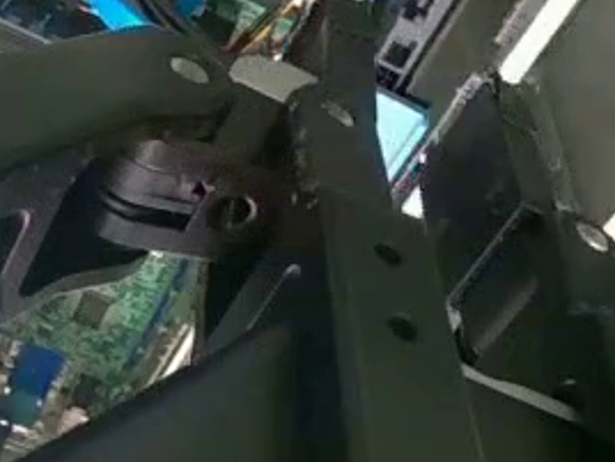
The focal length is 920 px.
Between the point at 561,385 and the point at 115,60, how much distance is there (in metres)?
0.06

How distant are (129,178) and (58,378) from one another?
16.00 inches

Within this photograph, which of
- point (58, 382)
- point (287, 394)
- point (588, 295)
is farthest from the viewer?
point (58, 382)

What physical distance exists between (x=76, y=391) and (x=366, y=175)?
0.41m

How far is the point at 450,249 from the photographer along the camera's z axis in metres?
0.14

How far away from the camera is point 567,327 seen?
0.10m

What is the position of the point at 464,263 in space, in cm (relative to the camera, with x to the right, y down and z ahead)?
(2.2, 0.4, 12.9)

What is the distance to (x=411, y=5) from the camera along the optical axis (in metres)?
0.20

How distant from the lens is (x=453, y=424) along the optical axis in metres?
0.07

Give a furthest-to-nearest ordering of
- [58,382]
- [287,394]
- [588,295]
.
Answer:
[58,382], [588,295], [287,394]

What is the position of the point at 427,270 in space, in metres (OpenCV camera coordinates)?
(0.012, 0.004, 0.091)

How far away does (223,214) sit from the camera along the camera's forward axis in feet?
0.36

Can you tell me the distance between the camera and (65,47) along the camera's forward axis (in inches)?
3.99

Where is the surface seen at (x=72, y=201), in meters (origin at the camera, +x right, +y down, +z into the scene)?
(-0.025, -0.003, 0.100)

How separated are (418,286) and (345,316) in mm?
11

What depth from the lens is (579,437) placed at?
90 millimetres

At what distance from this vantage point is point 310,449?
0.07 meters

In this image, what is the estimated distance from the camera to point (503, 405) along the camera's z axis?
0.09m

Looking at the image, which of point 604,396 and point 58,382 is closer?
point 604,396

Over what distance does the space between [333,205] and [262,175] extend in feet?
0.06

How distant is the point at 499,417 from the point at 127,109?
1.94 inches
